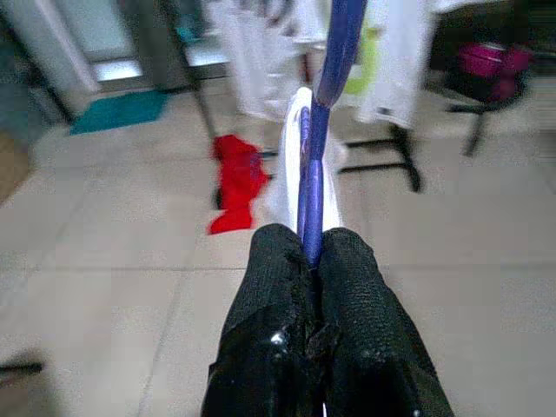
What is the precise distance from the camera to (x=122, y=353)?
87.8cm

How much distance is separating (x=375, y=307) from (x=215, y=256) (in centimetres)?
97.5

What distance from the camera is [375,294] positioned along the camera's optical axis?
0.213 feet

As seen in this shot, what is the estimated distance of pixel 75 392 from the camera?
840mm

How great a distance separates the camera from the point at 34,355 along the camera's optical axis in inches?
36.13

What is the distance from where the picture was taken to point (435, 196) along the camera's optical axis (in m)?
1.03

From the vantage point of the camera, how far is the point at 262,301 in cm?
6.3

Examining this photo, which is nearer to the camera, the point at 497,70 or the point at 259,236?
the point at 259,236

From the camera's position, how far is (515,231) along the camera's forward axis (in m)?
0.92

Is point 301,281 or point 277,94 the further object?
point 277,94

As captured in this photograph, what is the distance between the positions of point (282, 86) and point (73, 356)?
885mm

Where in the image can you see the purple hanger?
[316,165]

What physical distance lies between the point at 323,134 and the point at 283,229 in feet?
0.09

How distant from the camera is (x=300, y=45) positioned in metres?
0.81

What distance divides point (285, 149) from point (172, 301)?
0.91 m

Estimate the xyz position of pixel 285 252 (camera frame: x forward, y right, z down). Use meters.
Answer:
(0.078, 0.001, 0.011)

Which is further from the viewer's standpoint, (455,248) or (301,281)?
(455,248)

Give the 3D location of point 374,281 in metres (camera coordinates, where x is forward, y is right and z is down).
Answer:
(0.068, 0.019, 0.015)
